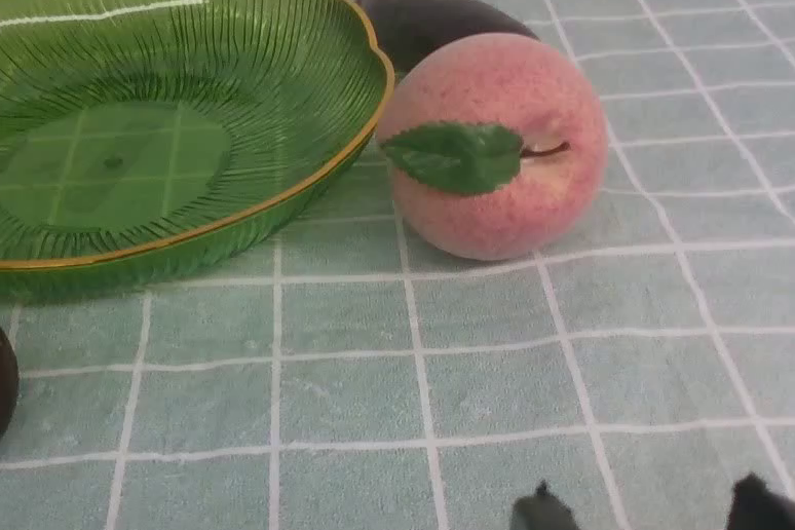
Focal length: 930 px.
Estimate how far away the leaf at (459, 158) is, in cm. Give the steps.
Real size ≈ 4.4 cm
Opposite edges: (387, 157), (518, 160)
Apparent size = √((518 − 387)² + (160 − 157)²) = 131 px
Depth = focal length × real size ÷ apparent size = 930 × 4.4 ÷ 131 = 31.2 cm
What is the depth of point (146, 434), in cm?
29.7
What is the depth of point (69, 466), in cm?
29.1
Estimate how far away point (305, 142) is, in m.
0.410
